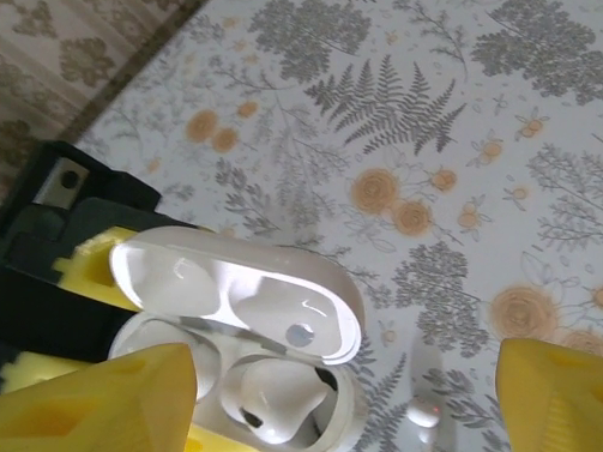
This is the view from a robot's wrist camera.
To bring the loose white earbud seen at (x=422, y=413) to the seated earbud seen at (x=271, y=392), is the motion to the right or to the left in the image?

Left

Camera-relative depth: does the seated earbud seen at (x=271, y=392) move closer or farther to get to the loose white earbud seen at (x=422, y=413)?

Farther

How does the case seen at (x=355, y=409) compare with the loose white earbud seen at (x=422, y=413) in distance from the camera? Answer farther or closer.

Closer

